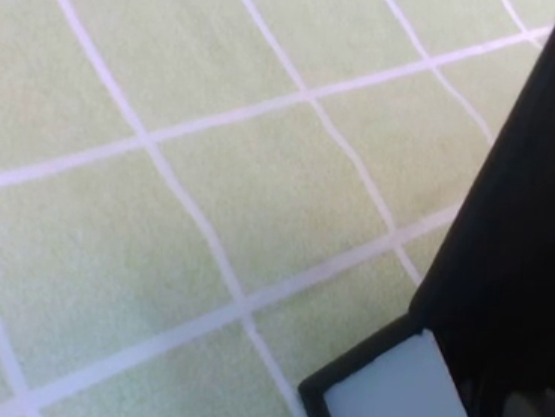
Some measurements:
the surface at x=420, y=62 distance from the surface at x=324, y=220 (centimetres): 6.7
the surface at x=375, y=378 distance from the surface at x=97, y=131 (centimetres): 7.2
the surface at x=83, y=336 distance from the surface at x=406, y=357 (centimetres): 5.5
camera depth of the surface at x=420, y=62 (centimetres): 24.3
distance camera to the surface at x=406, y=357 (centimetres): 15.1
